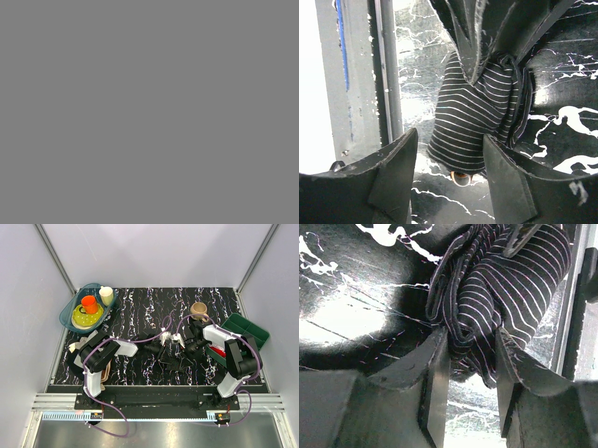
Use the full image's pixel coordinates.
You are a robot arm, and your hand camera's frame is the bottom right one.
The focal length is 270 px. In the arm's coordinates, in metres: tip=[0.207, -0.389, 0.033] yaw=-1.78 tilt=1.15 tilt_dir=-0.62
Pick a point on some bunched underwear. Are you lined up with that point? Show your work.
Bunched underwear: pixel (514, 280)
Where the gripper would land, going straight down: (473, 334)
Offset right in the picture ≈ 0.015 m
Offset up in the picture ≈ 0.031 m
Picture right, in the arm's axes = (cos(yaw), sin(yaw)) = (cos(-1.78), sin(-1.78)) = (-0.208, -0.978)
Picture up, in the arm's axes = (-sin(yaw), cos(yaw)) = (0.978, -0.208)
Move = offset right × picture right + offset up × picture up = 0.015 × (-0.208, -0.978) + 0.031 × (0.978, -0.208) = (0.027, -0.021) m
New position = tip + move = (0.207, -0.389) + (0.027, -0.021) = (0.234, -0.410) m
Distance to move = √(0.027² + (-0.021)²) = 0.034 m
Lined up (within 0.02 m)? 0.034 ≥ 0.02, so no
